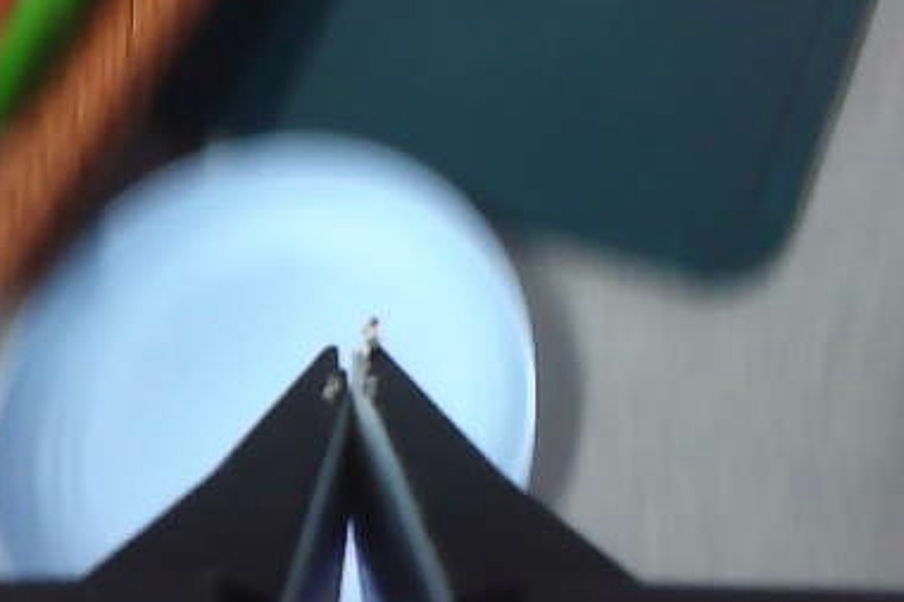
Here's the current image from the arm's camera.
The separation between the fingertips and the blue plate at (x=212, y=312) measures 0.300m.
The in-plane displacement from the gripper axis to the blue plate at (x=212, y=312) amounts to 0.055m left and 0.131m down.
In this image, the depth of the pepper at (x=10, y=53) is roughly 0.483m.
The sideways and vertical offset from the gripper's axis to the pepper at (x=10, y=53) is 0.153m left and 0.055m down.
